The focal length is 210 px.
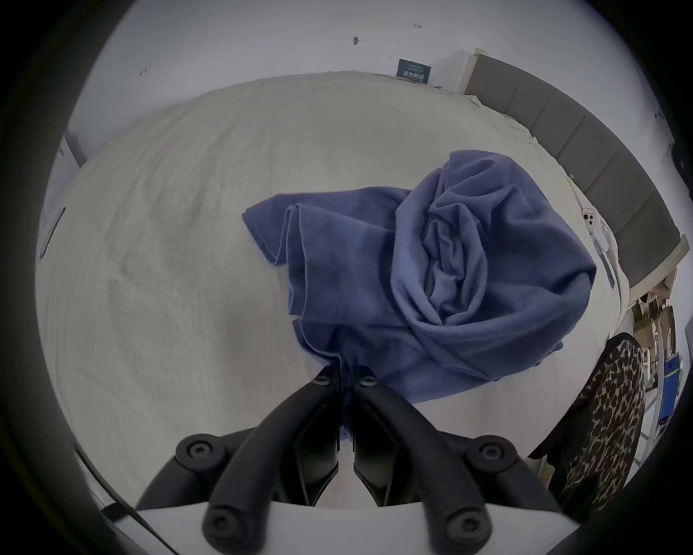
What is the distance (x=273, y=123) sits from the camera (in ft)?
0.774

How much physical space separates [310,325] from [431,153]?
269 millimetres

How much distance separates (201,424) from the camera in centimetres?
9.3

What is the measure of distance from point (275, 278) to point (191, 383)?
99 mm

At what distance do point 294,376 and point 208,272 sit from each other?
0.319 ft

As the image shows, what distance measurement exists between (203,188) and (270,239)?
11.7cm

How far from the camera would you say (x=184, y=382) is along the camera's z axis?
100 mm

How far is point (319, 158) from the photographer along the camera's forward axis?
198mm

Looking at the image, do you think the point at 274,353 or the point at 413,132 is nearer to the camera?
the point at 274,353

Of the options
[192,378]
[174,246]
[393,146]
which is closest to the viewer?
[192,378]

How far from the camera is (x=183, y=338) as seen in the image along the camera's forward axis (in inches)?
4.29

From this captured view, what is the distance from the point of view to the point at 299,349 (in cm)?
12.3

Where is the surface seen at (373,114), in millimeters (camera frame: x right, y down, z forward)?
(45, -281, 276)

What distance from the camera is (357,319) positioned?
0.118 metres

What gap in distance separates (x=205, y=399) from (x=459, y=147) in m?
0.442

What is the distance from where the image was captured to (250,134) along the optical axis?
0.217 meters

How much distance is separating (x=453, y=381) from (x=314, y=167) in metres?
0.229

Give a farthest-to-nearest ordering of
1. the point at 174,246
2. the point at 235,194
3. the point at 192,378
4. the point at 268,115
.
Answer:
1. the point at 268,115
2. the point at 235,194
3. the point at 174,246
4. the point at 192,378

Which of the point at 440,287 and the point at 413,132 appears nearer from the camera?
the point at 440,287

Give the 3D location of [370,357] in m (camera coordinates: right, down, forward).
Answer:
(0.014, 0.048, 0.118)

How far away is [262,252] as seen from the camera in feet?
0.465

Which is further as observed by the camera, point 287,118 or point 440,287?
point 287,118

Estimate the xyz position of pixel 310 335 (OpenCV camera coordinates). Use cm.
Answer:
(-2.2, 3.4, 11.6)
